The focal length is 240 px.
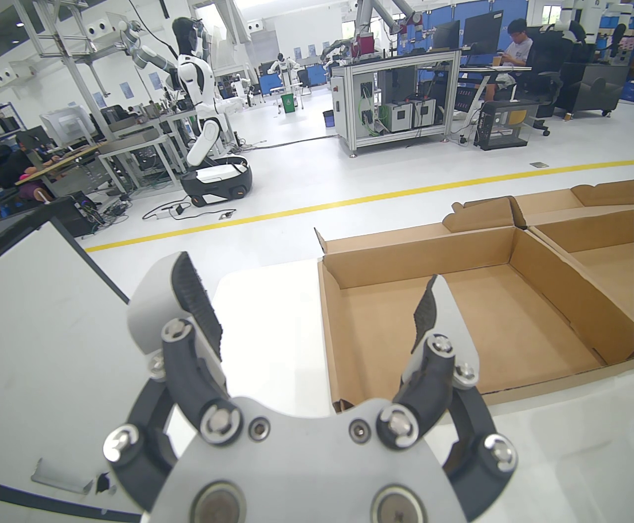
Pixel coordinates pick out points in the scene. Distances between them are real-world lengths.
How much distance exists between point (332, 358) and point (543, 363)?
9.83 inches

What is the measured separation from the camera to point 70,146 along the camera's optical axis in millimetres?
2721

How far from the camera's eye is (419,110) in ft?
8.49

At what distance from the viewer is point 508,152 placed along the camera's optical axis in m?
2.29

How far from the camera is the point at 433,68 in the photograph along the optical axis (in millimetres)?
2615

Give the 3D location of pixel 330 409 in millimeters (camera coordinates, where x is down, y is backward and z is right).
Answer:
(175, -282, 25)

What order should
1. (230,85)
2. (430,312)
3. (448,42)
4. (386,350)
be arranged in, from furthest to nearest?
(230,85) → (448,42) → (386,350) → (430,312)

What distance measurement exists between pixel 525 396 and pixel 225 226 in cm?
215.0

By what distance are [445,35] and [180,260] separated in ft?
13.01

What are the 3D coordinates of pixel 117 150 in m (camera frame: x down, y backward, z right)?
(-1.452, -2.862, -2.440)

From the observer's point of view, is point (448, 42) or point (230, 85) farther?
point (230, 85)

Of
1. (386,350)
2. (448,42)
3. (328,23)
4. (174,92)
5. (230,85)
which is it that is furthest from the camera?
(230,85)

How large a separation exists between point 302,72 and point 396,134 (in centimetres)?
433.6

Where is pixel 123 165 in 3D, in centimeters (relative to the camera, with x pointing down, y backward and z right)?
(-138.5, -317.6, -259.6)

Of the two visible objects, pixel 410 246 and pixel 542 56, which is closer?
pixel 410 246

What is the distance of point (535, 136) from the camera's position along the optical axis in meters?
2.49

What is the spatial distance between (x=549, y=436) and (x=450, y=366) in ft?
0.89

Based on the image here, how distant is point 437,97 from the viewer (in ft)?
8.86

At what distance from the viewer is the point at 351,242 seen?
615 mm

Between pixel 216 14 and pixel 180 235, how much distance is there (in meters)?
5.47

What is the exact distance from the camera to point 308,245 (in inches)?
66.83

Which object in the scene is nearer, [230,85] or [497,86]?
[497,86]

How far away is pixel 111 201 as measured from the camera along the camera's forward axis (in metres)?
3.17
